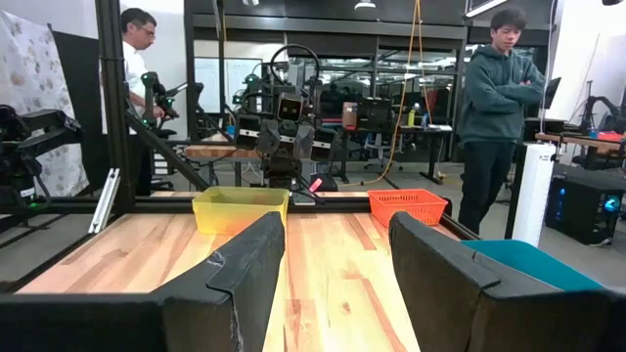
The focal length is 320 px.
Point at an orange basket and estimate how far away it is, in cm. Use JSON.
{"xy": [385, 206], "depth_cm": 69.2}
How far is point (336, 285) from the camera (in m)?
0.47
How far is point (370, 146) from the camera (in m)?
4.08
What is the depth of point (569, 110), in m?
3.60
